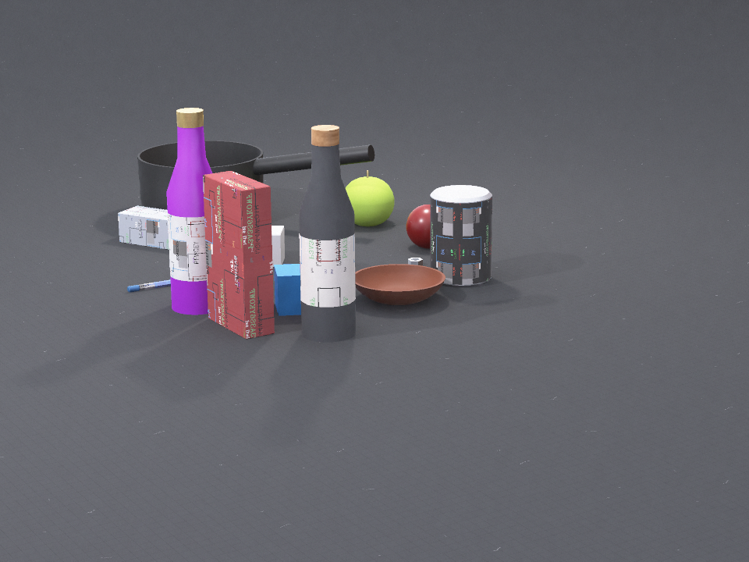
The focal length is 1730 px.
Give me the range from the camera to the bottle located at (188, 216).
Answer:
1.95 metres.
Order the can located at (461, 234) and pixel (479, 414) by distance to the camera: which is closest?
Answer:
Pixel (479, 414).
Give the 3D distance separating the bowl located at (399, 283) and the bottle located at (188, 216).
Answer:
0.28 metres.
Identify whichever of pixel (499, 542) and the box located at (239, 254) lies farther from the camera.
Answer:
The box located at (239, 254).
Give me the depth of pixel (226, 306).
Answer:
1.92 metres.
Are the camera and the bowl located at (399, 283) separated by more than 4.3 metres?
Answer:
No.
